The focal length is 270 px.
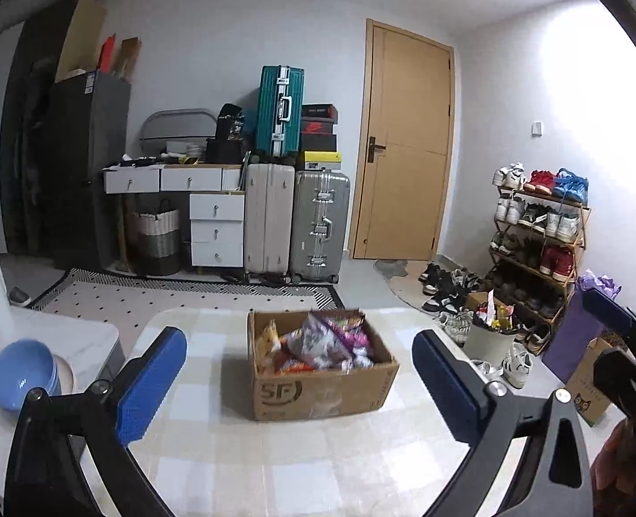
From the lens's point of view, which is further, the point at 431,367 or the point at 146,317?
the point at 146,317

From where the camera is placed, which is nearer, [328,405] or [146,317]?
[328,405]

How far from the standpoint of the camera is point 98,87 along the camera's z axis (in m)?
1.102

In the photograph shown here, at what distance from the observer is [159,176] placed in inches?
57.59

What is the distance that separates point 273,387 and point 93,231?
1.929 meters

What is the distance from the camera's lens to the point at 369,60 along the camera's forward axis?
1.966m

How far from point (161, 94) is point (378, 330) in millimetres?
2327

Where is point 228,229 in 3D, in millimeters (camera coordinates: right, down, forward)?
(-588, -189, 1714)

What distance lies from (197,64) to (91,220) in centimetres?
149.9

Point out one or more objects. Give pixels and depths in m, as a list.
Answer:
- cardboard box (322,376): 0.364 m

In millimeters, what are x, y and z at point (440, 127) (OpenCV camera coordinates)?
(1278, -1319, 2348)

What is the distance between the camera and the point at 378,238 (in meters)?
2.586

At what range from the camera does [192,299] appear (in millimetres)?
1501

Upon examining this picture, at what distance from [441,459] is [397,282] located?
1866 millimetres

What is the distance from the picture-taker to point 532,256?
4.578 ft

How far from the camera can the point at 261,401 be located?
36.3 centimetres

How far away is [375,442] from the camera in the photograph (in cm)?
34.8

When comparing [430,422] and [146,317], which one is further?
[146,317]
